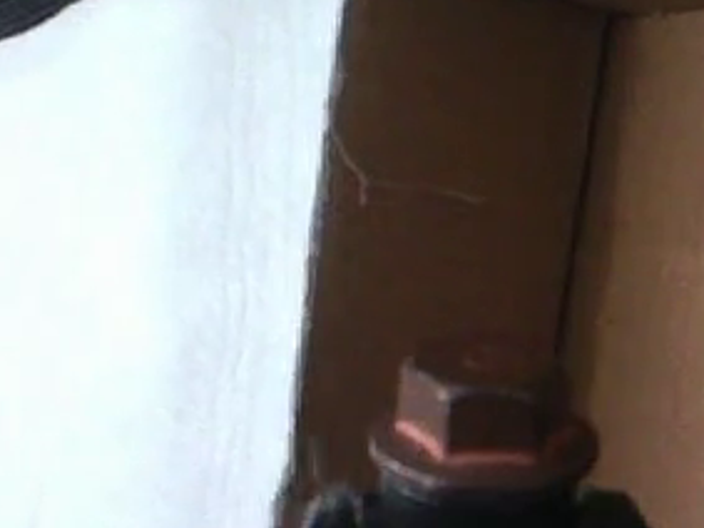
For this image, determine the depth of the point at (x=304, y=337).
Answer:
About 15.0cm
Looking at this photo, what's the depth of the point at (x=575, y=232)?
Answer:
About 17.3cm
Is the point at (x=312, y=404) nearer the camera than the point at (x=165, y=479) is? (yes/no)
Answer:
Yes
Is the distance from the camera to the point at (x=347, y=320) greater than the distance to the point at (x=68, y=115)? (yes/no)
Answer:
No
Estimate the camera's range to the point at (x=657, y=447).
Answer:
About 15.8cm
